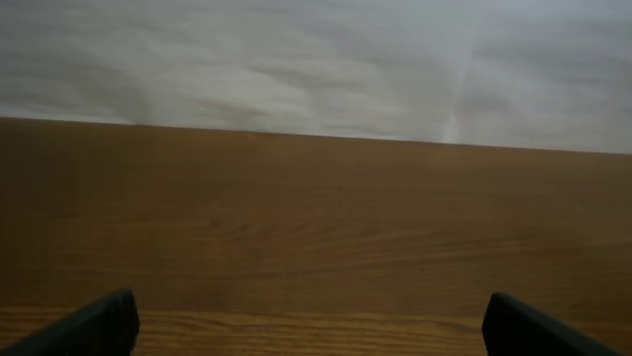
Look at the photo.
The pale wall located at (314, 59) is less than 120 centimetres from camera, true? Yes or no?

Yes

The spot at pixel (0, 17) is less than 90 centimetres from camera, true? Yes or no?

Yes

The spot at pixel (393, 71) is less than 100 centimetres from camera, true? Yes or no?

Yes

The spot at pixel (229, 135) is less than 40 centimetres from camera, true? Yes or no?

No

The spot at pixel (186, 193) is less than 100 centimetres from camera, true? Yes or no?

Yes

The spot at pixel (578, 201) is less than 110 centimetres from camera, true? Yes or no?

Yes

